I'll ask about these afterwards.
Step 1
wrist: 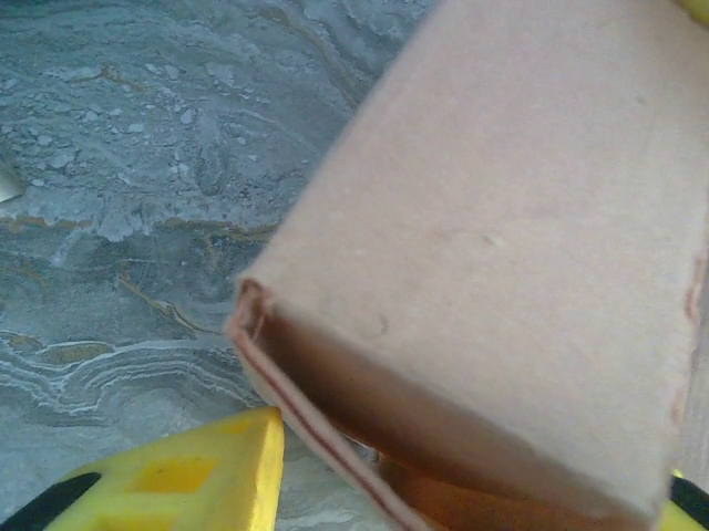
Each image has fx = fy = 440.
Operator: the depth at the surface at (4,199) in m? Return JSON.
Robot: {"estimate_m": 0.117}
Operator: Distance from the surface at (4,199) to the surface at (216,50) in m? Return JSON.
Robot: {"estimate_m": 0.080}
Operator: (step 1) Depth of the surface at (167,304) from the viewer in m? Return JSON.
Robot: {"estimate_m": 0.124}
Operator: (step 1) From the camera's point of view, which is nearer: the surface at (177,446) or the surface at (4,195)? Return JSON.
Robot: {"estimate": "surface at (177,446)"}
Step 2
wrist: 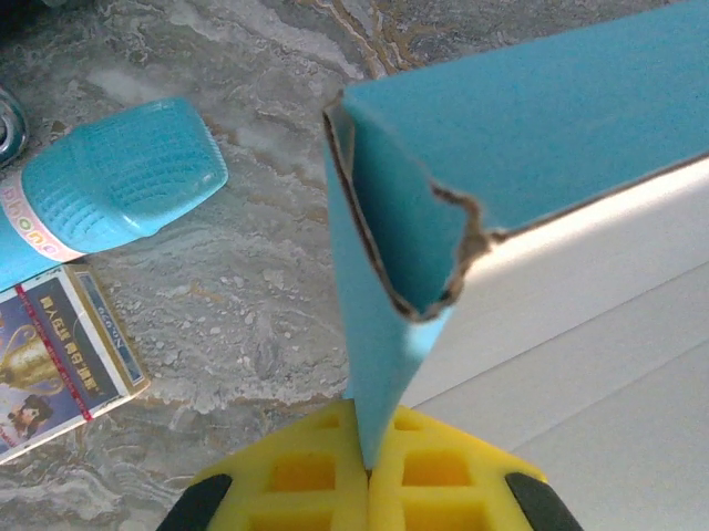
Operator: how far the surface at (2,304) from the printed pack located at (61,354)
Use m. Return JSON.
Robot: {"estimate_m": 0.029}
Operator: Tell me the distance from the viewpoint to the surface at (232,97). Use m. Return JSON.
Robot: {"estimate_m": 0.190}
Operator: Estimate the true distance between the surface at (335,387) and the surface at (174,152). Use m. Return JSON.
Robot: {"estimate_m": 0.117}
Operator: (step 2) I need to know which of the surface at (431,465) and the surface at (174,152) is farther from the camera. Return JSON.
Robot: {"estimate": "surface at (174,152)"}
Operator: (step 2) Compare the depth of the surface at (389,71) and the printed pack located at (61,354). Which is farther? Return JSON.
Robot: {"estimate": "surface at (389,71)"}
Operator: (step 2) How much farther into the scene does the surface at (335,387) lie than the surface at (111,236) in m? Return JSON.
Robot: {"estimate_m": 0.038}
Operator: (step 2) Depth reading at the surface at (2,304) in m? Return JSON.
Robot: {"estimate_m": 0.166}
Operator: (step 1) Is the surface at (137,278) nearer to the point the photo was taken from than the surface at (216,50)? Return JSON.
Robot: {"estimate": true}
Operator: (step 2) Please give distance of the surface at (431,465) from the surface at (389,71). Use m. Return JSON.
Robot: {"estimate_m": 0.174}
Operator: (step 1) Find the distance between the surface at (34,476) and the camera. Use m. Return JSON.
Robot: {"estimate_m": 0.105}
